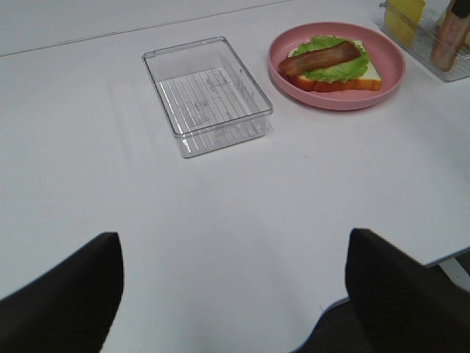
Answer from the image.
how long is the thing, the brown bacon strip
I need it in m. Tell me briefly.
Around 0.127 metres, longest side.
What depth does the camera see the brown bacon strip at, in m? Tell me briefly.
0.566 metres, roughly.
I'd like the distance from the camera to the plate. I need it in m. Answer in a sentence.
The depth is 0.582 metres.
